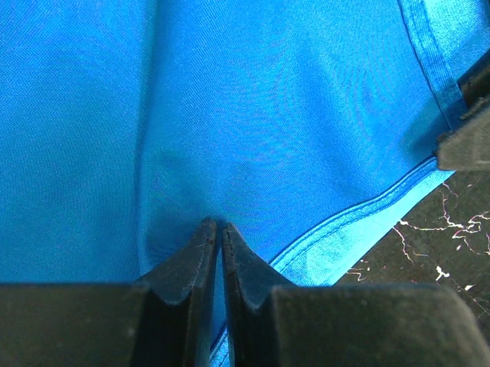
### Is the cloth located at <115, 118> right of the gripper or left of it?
Left

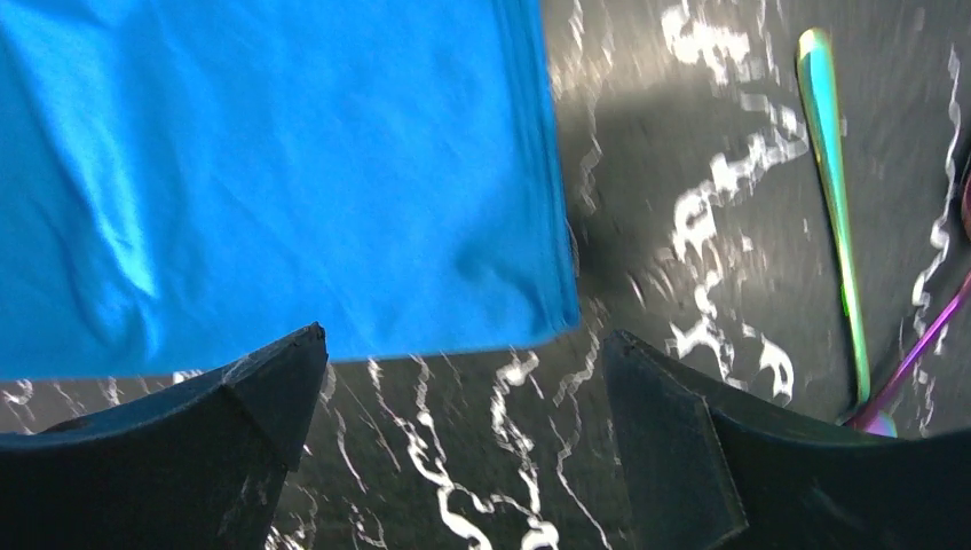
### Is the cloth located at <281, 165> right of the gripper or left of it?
Left

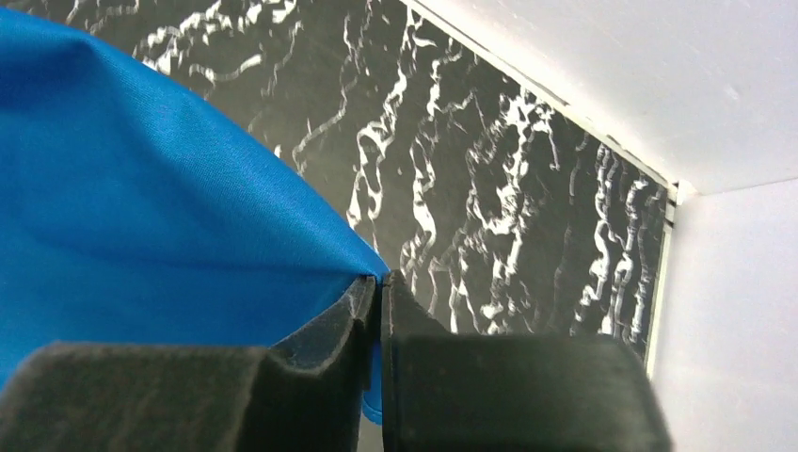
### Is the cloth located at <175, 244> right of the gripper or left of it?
Left

